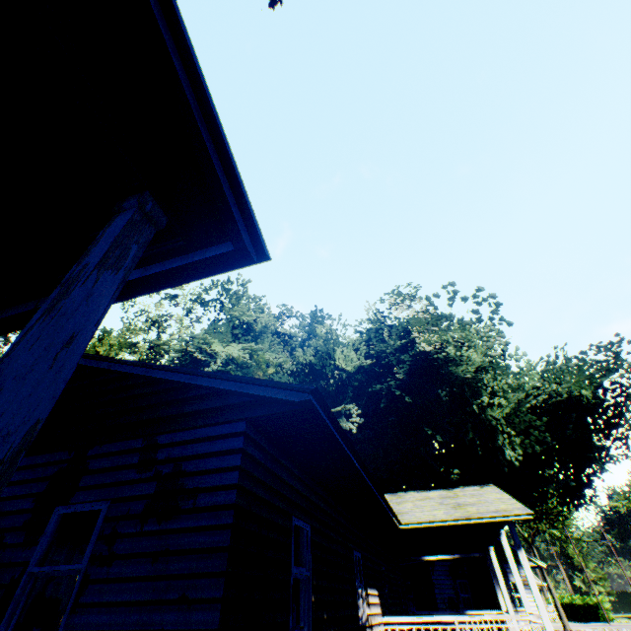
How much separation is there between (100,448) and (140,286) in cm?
433

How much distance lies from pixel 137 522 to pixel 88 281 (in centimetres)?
428

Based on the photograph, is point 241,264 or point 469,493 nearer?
point 241,264

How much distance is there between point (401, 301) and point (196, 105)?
23728 mm

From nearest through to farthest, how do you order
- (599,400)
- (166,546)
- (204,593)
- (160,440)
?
1. (204,593)
2. (166,546)
3. (160,440)
4. (599,400)

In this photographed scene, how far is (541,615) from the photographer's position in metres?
9.24

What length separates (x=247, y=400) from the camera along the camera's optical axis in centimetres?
511

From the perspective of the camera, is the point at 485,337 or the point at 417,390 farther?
the point at 485,337

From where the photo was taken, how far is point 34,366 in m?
1.29

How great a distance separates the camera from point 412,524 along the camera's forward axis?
36.6 ft

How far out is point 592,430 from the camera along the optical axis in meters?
17.6

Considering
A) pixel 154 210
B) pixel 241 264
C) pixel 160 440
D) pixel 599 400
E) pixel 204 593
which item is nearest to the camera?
pixel 154 210

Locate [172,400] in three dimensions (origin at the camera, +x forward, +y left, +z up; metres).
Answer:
(5.62, 2.56, -1.52)

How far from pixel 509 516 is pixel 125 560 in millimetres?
11506

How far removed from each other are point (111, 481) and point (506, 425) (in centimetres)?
1823

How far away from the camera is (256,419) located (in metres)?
4.90

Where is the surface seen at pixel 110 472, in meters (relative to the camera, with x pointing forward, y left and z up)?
(5.02, 3.26, -2.50)

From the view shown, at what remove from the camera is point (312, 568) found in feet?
19.9

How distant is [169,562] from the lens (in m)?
3.90

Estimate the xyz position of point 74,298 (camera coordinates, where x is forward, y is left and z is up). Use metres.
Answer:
(1.53, 1.17, 0.08)

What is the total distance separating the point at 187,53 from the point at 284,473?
235 inches

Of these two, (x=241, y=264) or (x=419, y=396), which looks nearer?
(x=241, y=264)

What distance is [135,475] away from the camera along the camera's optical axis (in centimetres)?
485
